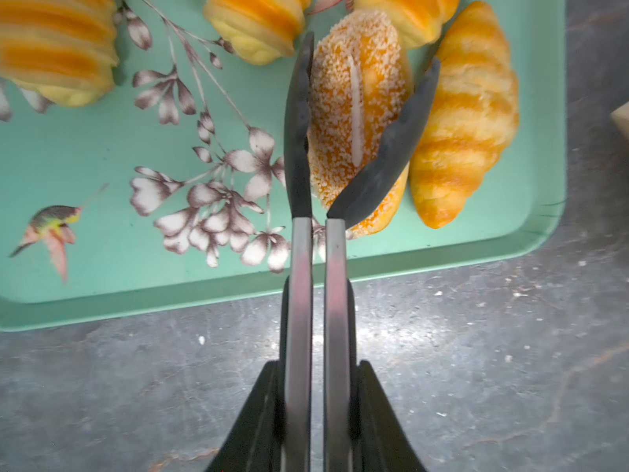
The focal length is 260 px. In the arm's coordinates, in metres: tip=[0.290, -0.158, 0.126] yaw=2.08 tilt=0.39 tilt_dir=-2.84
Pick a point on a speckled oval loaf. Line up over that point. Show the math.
Speckled oval loaf: pixel (354, 102)
Going straight down, the gripper lands at: (314, 381)
Error right in the image ≈ 0.022 m
Error up in the image ≈ 0.103 m
Image right, in the arm's axes = (cos(yaw), sin(yaw)) = (cos(2.08), sin(2.08)) = (-0.487, 0.873)
Image up, in the arm's axes = (-sin(yaw), cos(yaw)) = (-0.873, -0.487)
Move = error right × image right + error up × image up = 0.022 × (-0.487, 0.873) + 0.103 × (-0.873, -0.487) = (-0.101, -0.031) m
Goal = tip + move = (0.290, -0.158) + (-0.101, -0.031) = (0.189, -0.189) m
Distance to move = √((-0.101)² + (-0.031)²) = 0.106 m
Lined up before moving (within 0.02 m)? 0.106 ≥ 0.02, so no
